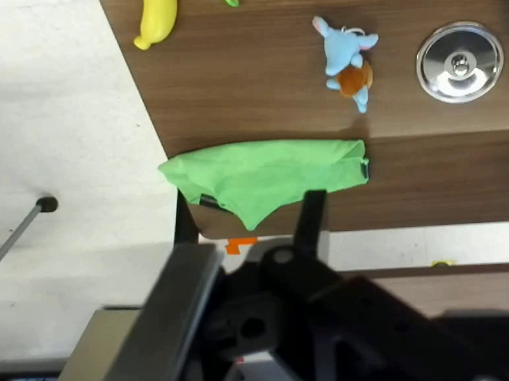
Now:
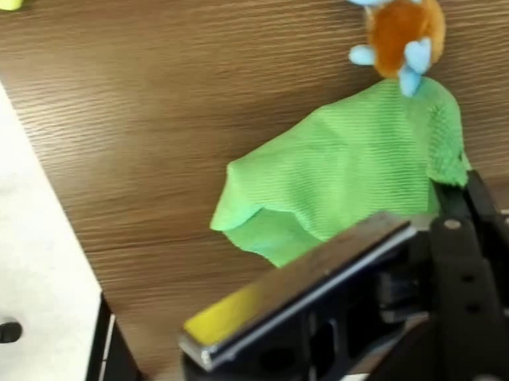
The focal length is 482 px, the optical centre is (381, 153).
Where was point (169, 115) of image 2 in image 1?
[224, 99]
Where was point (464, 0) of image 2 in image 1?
[379, 55]
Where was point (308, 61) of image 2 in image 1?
[299, 77]
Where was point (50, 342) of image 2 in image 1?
[81, 213]
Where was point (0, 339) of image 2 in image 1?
[42, 209]
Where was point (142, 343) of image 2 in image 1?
[201, 214]
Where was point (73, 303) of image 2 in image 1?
[100, 184]
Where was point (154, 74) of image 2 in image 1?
[217, 79]
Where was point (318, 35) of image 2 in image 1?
[304, 65]
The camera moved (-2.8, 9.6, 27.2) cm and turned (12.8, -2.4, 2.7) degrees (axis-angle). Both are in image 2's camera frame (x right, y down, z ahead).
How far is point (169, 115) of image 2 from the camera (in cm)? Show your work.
Same point in image 1: (224, 99)
Lens distortion: small
Corrected for the turn = (224, 99) rotated by (-12.8, 2.4, -2.7) degrees = (246, 214)
Disparity in y = 214 − 115 = 99 px
Pixels from centre = 214 − 153 = 61 px
Depth = (focal length × move down − pixels from centre × move ahead) / disparity = (482 × 9.6 − 61 × 27.2) / 99 = (4627.2 − 1659.2) / 99 = 2968 / 99 = 30.0 cm
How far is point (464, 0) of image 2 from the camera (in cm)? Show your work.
Same point in image 1: (379, 55)
Lens distortion: small
Corrected for the turn = (379, 55) rotated by (-12.8, 2.4, -2.7) degrees = (397, 164)
Disparity in y = 164 − 0 = 164 px
Pixels from centre = 164 − 153 = 11 px
Depth = (focal length × move down − pixels from centre × move ahead) / disparity = (482 × 9.6 − 11 × 27.2) / 164 = (4627.2 − 299.2) / 164 = 4328 / 164 = 26.4 cm
